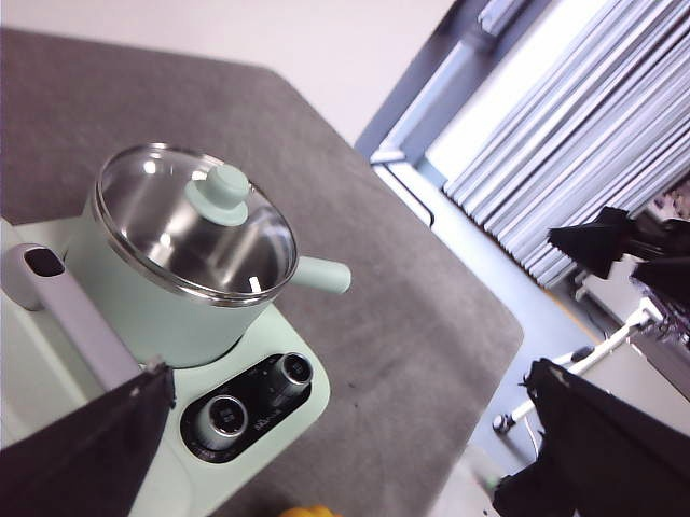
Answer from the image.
I want to know the distance between the gripper fingertips and the steamer at (161, 311). Measure in mm. Just the number. Answer: 245
How far forward until the jaws are level with the lid at (194, 222) (mm)? Just the number. Answer: 231
From the wrist camera view, is the lid at (194, 222) on the gripper's left side? Answer: yes
